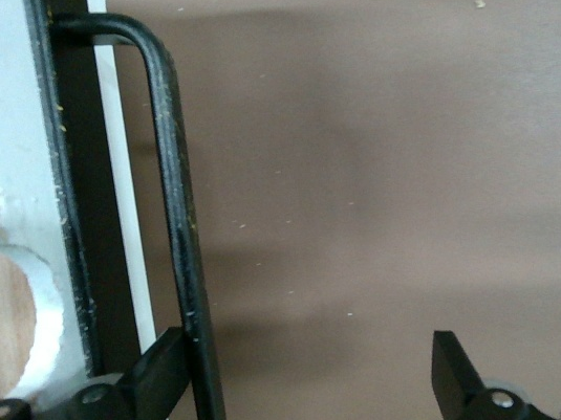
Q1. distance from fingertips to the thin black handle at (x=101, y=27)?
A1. 142 mm

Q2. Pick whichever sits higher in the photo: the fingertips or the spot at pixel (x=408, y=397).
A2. the fingertips

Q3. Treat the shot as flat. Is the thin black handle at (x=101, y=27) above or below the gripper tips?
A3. above

